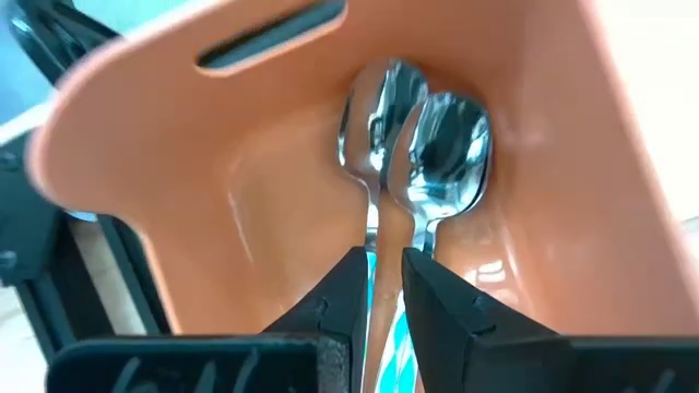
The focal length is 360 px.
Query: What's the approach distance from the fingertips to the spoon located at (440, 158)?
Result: 3.3 cm.
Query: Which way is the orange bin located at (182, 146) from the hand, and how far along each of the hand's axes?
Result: 7.4 cm to the left, 2.9 cm up, 3.4 cm forward.
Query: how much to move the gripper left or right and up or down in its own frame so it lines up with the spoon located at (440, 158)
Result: 2.3 cm to the right, 2.5 cm up.
